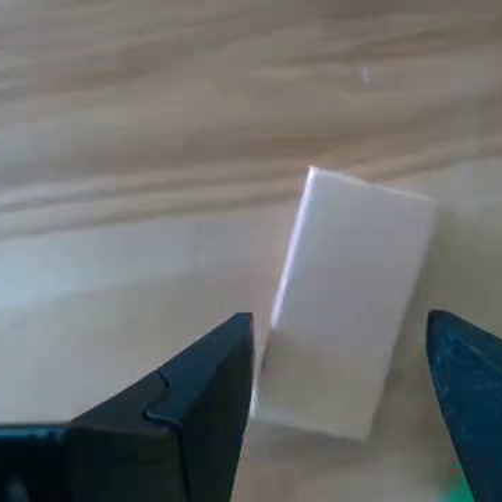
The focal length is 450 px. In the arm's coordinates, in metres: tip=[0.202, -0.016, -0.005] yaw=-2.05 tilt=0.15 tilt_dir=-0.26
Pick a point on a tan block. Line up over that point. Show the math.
Tan block: at (345, 301)
Where the gripper would land: (346, 327)
Gap right in the image ≈ 0.000 m
Gap up in the image ≈ 0.006 m
Image right, in the arm's axes = (cos(yaw), sin(yaw)) = (cos(-2.05), sin(-2.05)) = (-0.461, -0.887)
Image up, in the arm's axes = (-sin(yaw), cos(yaw)) = (0.887, -0.461)
Move = gap right * image right + gap up * image up = 0.000 * (-0.461, -0.887) + 0.006 * (0.887, -0.461) = (0.005, -0.003) m
New position = tip + move = (0.202, -0.016) + (0.005, -0.003) = (0.207, -0.019) m
Distance to move = sqrt(0.005^2 + (-0.003)^2) = 0.006 m
Lined up already (within 0.02 m)? 0.006 < 0.02, so yes
